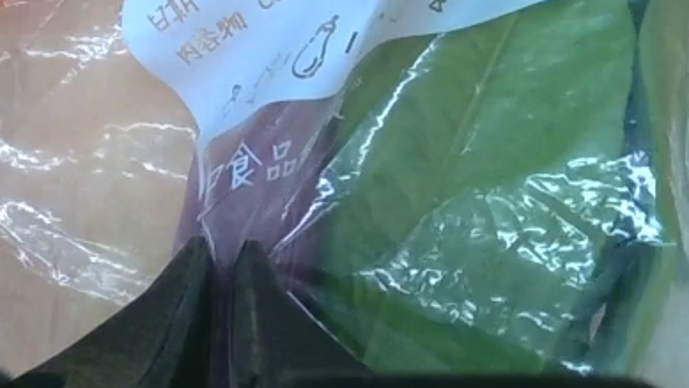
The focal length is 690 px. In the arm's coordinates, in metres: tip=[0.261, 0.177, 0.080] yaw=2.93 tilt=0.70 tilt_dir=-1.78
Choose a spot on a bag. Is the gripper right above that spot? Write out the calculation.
Bag: at (342, 7)
Where the gripper would land: (231, 194)
Error right in the picture ≈ 0.026 m
Error up in the picture ≈ 0.053 m
Picture right, in the arm's axes = (cos(yaw), sin(yaw)) = (cos(2.93), sin(2.93)) = (-0.978, 0.210)
Picture up, in the arm's axes = (-sin(yaw), cos(yaw)) = (-0.210, -0.978)
Move = error right · picture right + error up · picture up = 0.026 · (-0.978, 0.210) + 0.053 · (-0.210, -0.978) = (-0.037, -0.046) m
Goal = tip + move = (0.261, 0.177) + (-0.037, -0.046) = (0.224, 0.131) m
Length of the move = √((-0.037)² + (-0.046)²) = 0.059 m
Lined up (within 0.02 m)? 0.059 ≥ 0.02, so no
